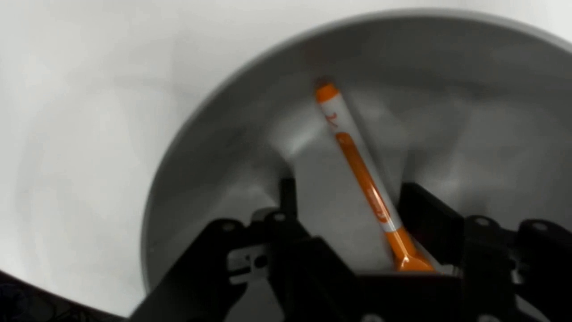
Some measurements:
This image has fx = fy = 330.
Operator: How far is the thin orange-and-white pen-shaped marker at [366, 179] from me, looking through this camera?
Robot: 15.1 centimetres.
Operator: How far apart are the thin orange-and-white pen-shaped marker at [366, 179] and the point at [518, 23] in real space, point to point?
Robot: 9.2 centimetres.
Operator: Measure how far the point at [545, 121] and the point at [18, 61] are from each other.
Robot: 22.8 centimetres.
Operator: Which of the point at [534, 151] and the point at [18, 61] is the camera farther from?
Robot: The point at [18, 61].
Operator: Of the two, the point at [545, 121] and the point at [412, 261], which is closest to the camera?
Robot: The point at [545, 121].
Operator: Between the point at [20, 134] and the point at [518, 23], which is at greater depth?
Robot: The point at [20, 134].
